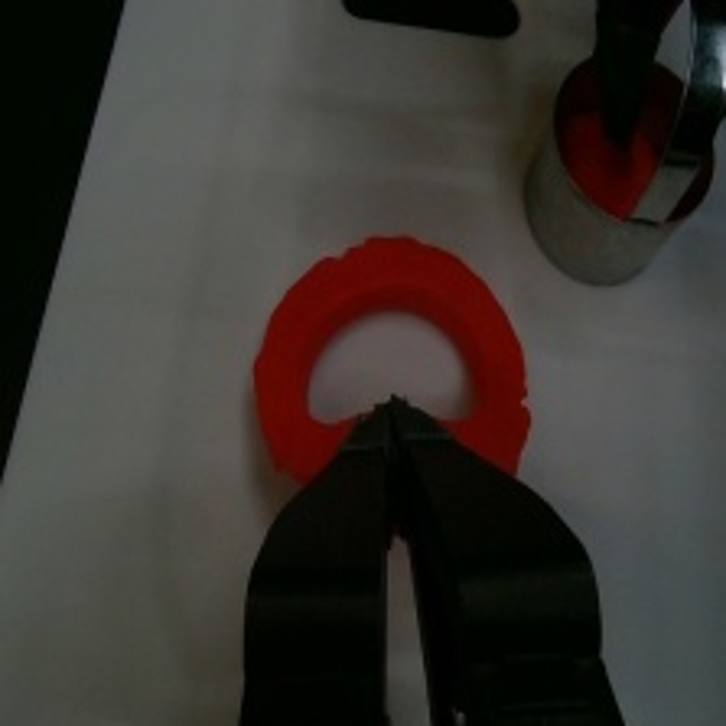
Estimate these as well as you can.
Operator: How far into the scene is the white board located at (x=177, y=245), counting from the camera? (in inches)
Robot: 7.9 in.
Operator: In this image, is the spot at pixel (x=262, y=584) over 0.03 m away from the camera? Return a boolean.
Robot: True
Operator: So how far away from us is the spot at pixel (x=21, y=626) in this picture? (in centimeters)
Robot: 15.7 cm.
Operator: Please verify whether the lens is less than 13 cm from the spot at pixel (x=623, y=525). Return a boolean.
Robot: False
